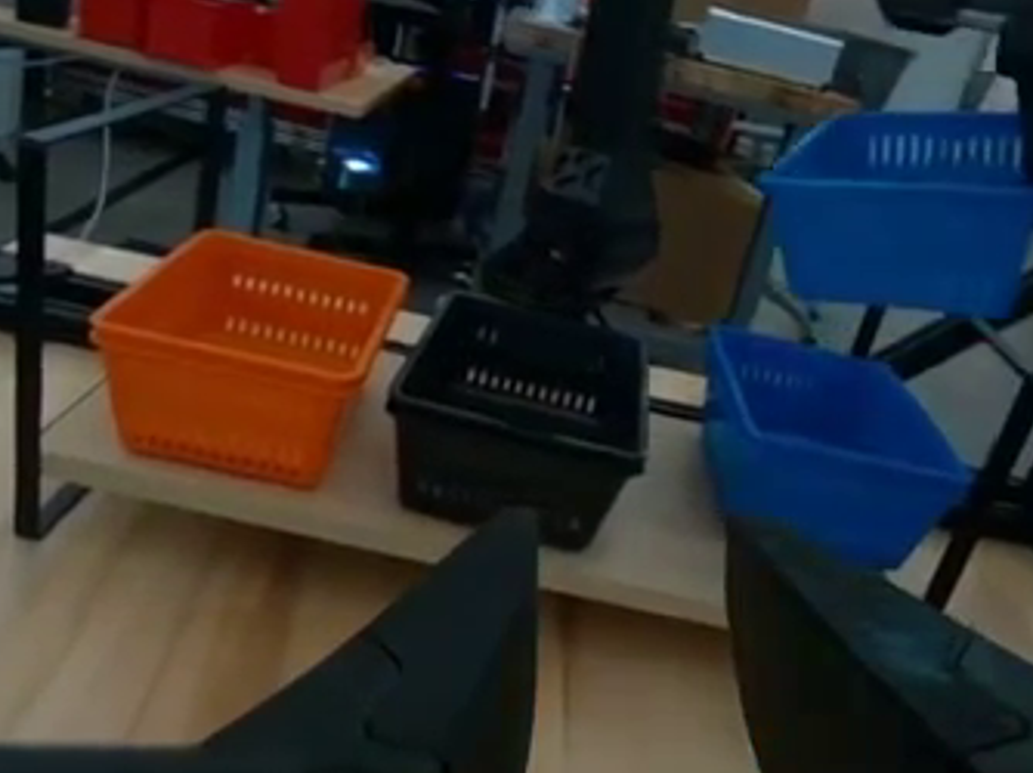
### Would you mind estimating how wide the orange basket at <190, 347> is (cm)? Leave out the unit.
11.3

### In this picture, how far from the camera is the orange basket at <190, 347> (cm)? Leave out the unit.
41.0

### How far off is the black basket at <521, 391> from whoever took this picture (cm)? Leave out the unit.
55.8

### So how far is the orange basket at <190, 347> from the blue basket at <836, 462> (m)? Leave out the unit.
0.288

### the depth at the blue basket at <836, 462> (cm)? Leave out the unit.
46.2

